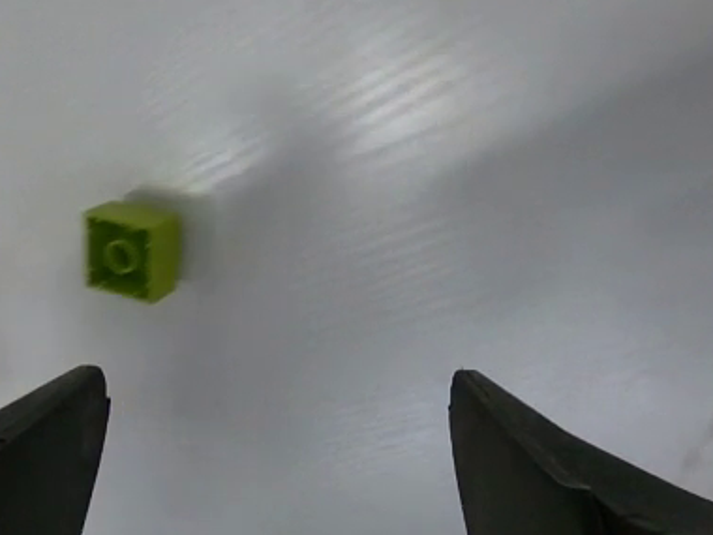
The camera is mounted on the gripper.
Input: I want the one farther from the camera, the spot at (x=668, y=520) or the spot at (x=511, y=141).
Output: The spot at (x=511, y=141)
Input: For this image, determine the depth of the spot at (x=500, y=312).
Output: 25.7 cm
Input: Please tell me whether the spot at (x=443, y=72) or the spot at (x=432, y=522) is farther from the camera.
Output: The spot at (x=432, y=522)
